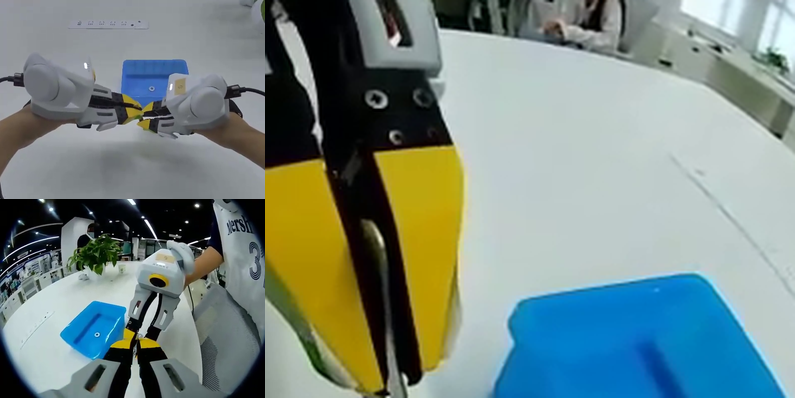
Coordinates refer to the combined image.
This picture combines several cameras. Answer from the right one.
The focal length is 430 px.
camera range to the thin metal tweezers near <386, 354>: 7.7 cm.
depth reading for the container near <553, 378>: 13.5 cm.
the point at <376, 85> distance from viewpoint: 8.9 cm.
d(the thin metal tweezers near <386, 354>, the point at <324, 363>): 1.3 cm.
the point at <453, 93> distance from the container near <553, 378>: 39.2 cm.
